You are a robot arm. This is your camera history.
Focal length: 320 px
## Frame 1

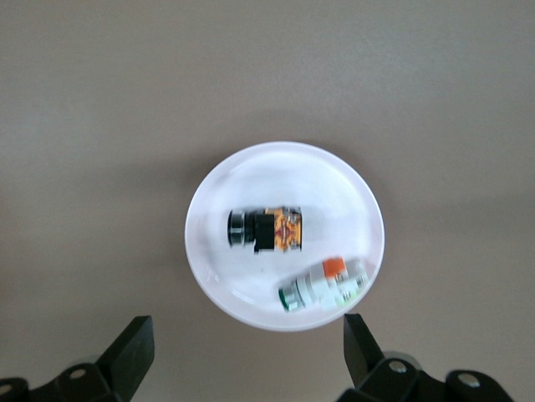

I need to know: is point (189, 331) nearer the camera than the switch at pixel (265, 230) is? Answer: No
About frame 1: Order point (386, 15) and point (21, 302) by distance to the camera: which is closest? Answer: Point (386, 15)
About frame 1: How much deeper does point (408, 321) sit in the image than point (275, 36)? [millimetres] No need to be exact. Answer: 54 mm
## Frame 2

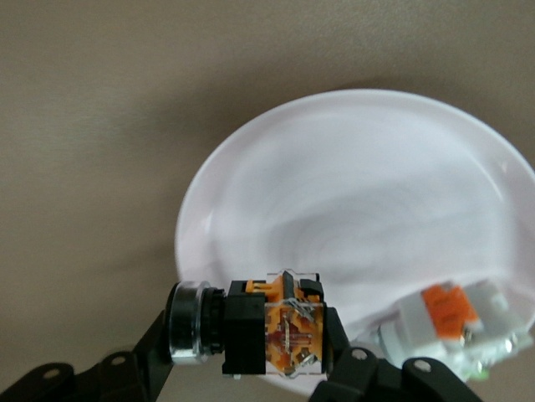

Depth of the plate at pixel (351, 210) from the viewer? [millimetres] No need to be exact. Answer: 170 mm
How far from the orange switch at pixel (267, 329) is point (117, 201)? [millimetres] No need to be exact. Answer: 124 mm
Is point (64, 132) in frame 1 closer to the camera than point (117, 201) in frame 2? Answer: No
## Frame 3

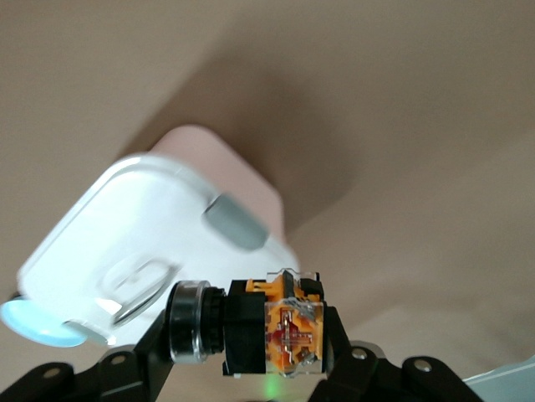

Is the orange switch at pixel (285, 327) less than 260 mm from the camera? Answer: Yes
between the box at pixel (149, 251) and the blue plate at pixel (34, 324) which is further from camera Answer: The blue plate
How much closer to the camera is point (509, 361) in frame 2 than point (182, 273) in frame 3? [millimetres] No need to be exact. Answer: 163 mm
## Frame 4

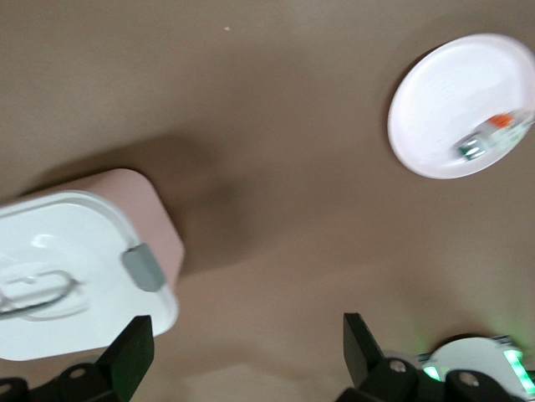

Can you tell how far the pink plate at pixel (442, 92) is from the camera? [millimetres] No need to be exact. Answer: 424 mm
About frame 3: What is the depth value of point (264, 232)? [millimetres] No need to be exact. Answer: 319 mm
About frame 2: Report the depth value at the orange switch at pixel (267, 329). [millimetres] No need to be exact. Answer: 131 mm
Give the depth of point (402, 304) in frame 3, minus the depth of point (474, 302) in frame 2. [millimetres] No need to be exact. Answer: 431 mm
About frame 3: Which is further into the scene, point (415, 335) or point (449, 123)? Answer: Point (415, 335)
